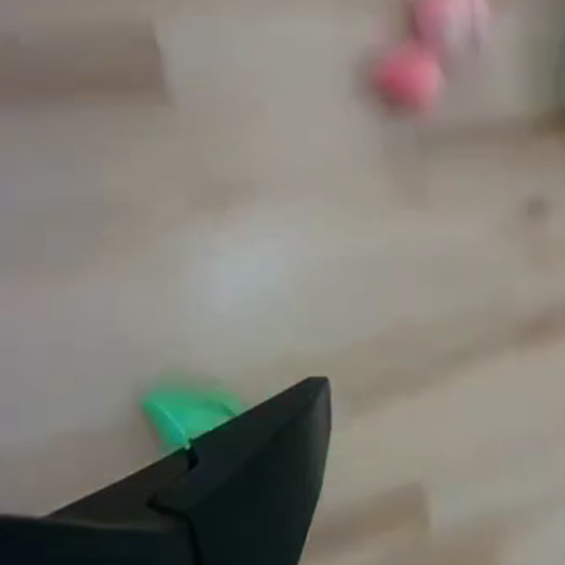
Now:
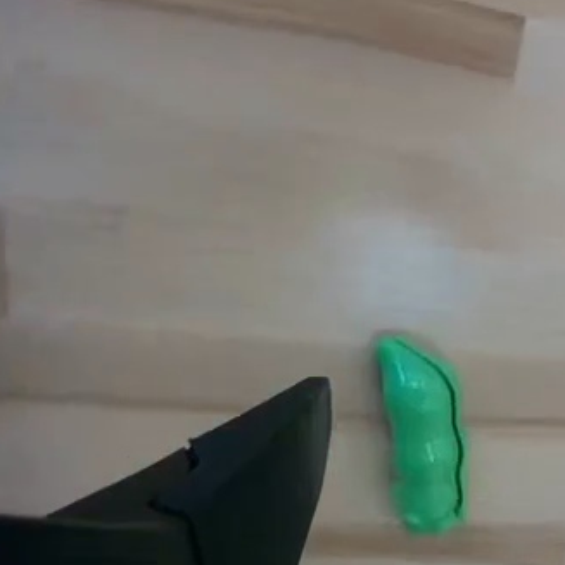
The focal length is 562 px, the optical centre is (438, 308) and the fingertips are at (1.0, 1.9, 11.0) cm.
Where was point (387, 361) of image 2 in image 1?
[158, 414]
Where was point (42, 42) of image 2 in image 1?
out of view
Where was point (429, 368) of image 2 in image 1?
[206, 403]
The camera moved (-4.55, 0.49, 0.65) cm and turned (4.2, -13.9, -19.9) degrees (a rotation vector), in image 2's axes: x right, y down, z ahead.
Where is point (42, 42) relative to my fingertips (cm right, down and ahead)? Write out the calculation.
In image 1: out of view, so can't triangulate
Depth by eye ≈ 17.8 cm
Right of the camera ≈ -12.8 cm
Down from the camera ≈ -8.6 cm
From the fingertips = (right, down, depth) − fingertips = (-12.8, -8.6, 17.8) − (1.0, 1.9, 11.0) = (-13.8, -10.5, 6.8) cm
Would the fingertips close on that exact spot? no
